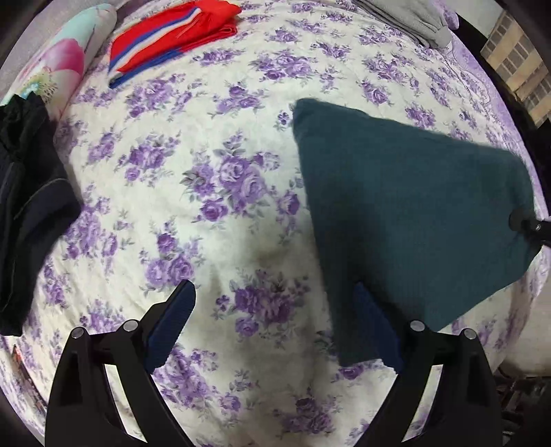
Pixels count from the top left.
The camera sees the spot at pixel 157,124 at a depth of seven inches.
In this image, the depth of the spot at pixel 145,160 is roughly six inches.
The distance separating the spot at pixel 145,160 and the spot at pixel 368,297 is roughly eight inches.
Relative to the camera, the spot at pixel 177,317 sits at a depth of four inches.
